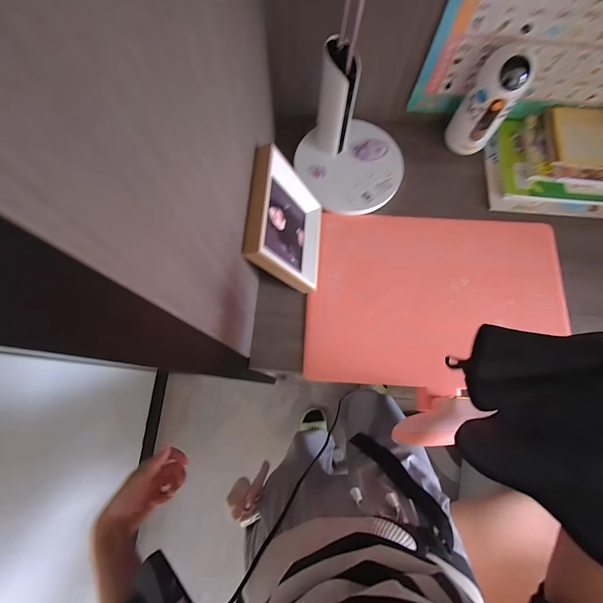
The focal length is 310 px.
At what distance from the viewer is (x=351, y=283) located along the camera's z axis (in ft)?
1.863

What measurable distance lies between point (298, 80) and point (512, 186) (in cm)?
46.2

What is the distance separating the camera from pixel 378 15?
496 mm

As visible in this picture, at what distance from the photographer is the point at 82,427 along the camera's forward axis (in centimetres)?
73.3

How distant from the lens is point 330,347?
1.782 ft

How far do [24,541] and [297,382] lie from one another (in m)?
0.820

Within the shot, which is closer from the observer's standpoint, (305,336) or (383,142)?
(305,336)

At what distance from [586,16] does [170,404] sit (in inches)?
55.60

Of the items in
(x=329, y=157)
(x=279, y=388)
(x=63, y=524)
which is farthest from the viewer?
(x=279, y=388)

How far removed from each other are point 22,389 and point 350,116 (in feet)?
2.614

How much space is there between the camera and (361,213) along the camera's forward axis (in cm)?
58.6

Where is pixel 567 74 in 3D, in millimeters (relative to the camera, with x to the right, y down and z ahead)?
(467, -398, 540)

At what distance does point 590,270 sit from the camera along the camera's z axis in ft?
3.761

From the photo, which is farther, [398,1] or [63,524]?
[63,524]

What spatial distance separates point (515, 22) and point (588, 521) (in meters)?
0.650

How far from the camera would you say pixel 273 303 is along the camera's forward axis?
558mm

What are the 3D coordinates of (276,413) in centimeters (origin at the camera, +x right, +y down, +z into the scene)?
(-9.7, 43.0, 117.9)

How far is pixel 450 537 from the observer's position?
37.5 centimetres

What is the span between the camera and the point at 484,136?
601 millimetres

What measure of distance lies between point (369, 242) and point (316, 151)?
218 mm

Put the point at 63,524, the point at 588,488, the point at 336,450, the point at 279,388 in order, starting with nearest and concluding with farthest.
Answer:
the point at 588,488, the point at 63,524, the point at 336,450, the point at 279,388

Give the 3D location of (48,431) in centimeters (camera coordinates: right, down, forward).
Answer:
(-53.8, 27.7, 65.5)

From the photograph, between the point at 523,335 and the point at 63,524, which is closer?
the point at 523,335
